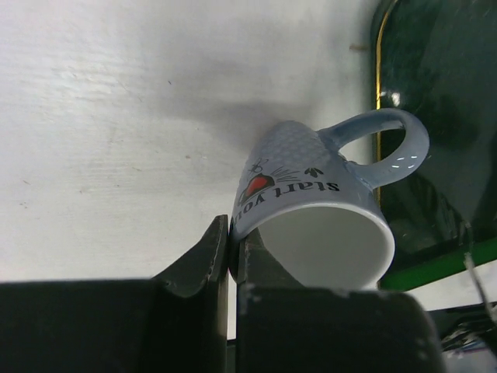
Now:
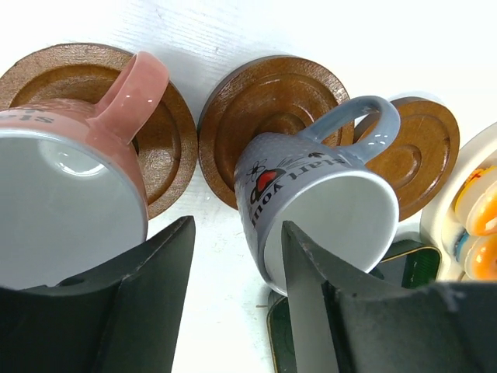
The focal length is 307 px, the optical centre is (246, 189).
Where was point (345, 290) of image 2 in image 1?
on the gripper
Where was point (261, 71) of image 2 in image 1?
out of view
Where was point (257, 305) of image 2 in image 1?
[352, 46]
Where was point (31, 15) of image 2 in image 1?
out of view
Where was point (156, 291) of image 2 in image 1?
on the gripper
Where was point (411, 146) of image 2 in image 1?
out of view
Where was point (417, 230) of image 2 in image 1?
out of view
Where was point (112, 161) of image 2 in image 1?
moved
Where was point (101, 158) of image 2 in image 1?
moved
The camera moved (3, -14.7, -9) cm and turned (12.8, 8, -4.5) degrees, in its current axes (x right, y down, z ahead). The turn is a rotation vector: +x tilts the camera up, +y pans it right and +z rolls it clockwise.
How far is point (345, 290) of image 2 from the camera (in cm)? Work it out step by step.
In image 1: it moves with the camera, so can't triangulate
Depth by eye: about 6.5 cm
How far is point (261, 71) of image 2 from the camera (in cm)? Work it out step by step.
In image 1: out of view, so can't triangulate
Depth by eye: about 17.6 cm
